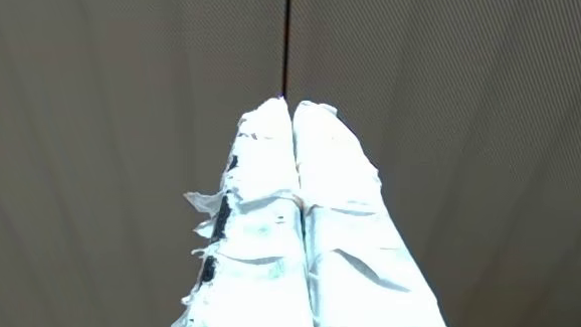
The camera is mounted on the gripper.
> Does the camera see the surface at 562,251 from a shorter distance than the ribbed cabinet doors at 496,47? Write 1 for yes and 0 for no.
0
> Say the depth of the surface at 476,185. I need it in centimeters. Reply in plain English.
Along the camera's viewing axis, the surface at 476,185 is 39.8 cm out.
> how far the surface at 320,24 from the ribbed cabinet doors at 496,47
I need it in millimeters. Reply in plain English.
Between the surface at 320,24 and the ribbed cabinet doors at 496,47, the distance is 84 mm.
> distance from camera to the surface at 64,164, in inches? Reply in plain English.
Measured from the camera, the surface at 64,164 is 15.5 in away.
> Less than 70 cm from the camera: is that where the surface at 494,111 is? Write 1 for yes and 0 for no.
1
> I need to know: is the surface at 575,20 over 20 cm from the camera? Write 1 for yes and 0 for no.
1
